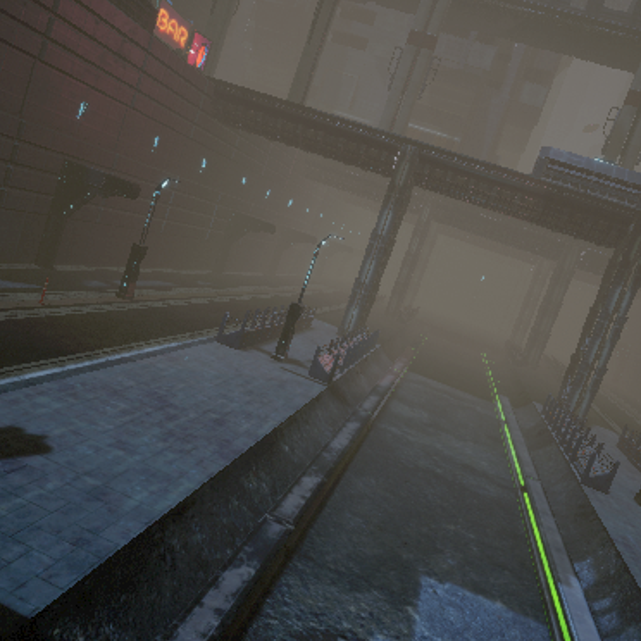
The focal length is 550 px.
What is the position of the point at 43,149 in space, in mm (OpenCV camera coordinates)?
(-11618, -7309, 23848)

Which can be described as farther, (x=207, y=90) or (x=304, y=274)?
(x=304, y=274)

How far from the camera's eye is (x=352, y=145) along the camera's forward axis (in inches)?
1251

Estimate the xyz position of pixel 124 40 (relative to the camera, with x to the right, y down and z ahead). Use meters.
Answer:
(-8.89, -12.89, 25.39)

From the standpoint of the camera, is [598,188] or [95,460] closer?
[95,460]

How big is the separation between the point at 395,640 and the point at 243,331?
1400 centimetres

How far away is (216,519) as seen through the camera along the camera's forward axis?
38.4 feet

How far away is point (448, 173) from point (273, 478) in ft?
71.5

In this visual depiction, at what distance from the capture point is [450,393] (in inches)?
1313

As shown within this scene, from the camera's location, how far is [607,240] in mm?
28910

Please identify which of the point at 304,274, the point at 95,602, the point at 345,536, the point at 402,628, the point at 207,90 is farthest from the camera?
the point at 304,274

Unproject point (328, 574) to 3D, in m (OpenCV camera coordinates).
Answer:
(0.20, 5.30, 11.80)

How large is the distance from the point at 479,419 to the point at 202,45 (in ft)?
104

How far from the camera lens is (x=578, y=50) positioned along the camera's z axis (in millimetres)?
42521

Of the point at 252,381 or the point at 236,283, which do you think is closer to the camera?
the point at 252,381

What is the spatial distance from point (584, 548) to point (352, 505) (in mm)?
7279

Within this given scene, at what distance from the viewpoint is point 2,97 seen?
69.3 ft

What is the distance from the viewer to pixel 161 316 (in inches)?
944

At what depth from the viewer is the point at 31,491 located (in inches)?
377

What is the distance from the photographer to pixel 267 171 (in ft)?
150

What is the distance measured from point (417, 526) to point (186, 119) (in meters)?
26.6

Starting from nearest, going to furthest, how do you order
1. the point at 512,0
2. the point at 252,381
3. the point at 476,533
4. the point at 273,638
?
the point at 273,638 → the point at 476,533 → the point at 252,381 → the point at 512,0

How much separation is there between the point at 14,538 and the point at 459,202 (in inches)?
1759
